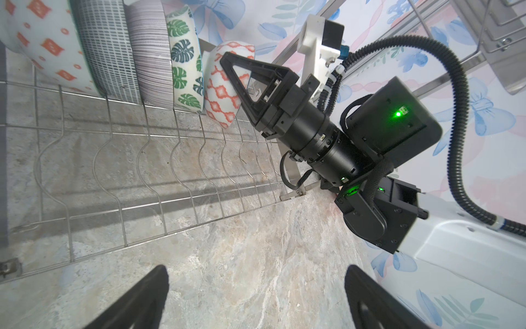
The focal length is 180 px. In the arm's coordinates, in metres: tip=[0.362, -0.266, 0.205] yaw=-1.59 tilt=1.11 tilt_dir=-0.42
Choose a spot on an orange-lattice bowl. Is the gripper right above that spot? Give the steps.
Orange-lattice bowl: pixel (220, 94)
Going straight down, the gripper lands at: (158, 278)
Gap right in the image ≈ -0.003 m
Gap up in the image ≈ 0.185 m
Image right, in the arm's axes = (cos(yaw), sin(yaw)) = (cos(-1.59), sin(-1.59)) = (-0.019, -1.000)
Image up, in the arm's axes = (-sin(yaw), cos(yaw)) = (1.000, -0.019)
Move = gap right × image right + gap up × image up = -0.003 × (-0.019, -1.000) + 0.185 × (1.000, -0.019) = (0.185, -0.001) m
New position = tip + move = (0.362, -0.266) + (0.185, -0.001) = (0.547, -0.267) m
Distance to move = √(0.185² + (-0.001)²) = 0.185 m
Lined up (within 0.02 m)? 0.185 ≥ 0.02, so no
